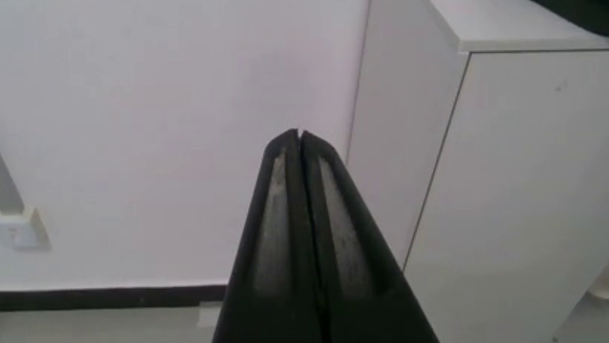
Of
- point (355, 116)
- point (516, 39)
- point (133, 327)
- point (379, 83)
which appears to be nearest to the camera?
point (516, 39)

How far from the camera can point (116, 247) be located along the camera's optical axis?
3.071 ft

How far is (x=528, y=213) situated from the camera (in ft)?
1.703

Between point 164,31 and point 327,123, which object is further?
point 327,123

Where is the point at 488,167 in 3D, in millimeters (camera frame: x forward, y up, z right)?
(460, 3, 167)

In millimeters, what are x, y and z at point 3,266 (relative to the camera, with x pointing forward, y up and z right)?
(942, -196, -618)

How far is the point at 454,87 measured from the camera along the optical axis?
0.397 m

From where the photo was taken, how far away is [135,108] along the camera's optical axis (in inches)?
28.31

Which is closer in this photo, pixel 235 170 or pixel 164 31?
pixel 164 31

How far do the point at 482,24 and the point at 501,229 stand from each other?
0.765 feet

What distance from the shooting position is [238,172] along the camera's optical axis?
0.830 metres

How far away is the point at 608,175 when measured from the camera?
49.4cm

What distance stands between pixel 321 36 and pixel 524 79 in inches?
13.04

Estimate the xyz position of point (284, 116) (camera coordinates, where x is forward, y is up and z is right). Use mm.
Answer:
(756, 86, -33)

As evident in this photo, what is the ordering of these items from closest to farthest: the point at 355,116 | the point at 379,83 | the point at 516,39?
the point at 516,39 < the point at 379,83 < the point at 355,116

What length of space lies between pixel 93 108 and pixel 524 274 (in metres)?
0.627

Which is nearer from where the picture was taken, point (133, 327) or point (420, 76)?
point (420, 76)

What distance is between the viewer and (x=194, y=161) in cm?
80.4

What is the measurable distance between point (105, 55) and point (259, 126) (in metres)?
0.251

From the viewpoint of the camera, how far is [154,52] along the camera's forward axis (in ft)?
2.166

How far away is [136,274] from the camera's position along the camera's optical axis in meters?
0.998

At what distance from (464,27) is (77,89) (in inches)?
21.39

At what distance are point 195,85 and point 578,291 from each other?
0.584 m
